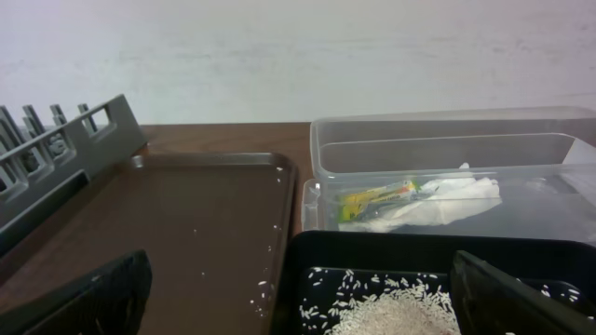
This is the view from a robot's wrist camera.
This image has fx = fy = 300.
How far do I shift left or right to line up with the wrapper at (x=447, y=201)?
A. left by 163mm
B. right by 163mm
B.
How far forward of the tool tip is the wrapper at (x=447, y=201), along the tool axis?
A. 209mm
B. 99mm
A.
